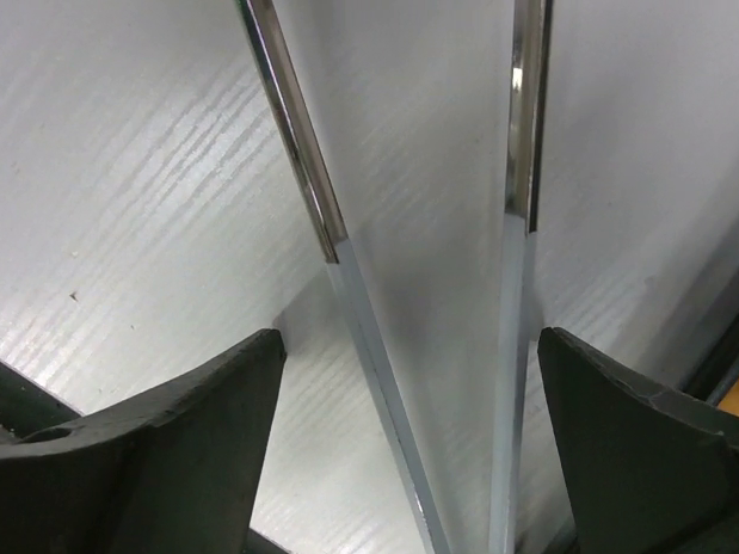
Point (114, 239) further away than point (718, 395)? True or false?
true
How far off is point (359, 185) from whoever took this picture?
around 14.0 centimeters
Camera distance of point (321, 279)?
around 14.9 centimeters
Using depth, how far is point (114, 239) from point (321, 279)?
around 5.8 centimeters
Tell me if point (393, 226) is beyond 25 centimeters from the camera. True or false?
false
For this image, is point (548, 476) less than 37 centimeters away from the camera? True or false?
true
